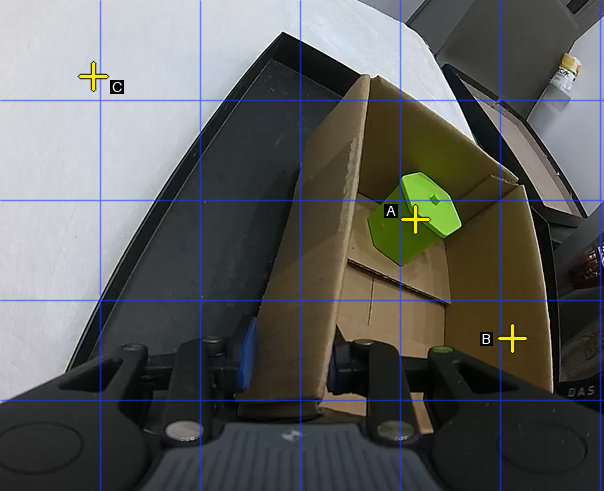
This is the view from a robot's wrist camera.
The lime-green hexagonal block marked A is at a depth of 9 inches.
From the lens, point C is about 9 inches away.
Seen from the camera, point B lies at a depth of 8 inches.
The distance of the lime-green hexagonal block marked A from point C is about 10 inches.
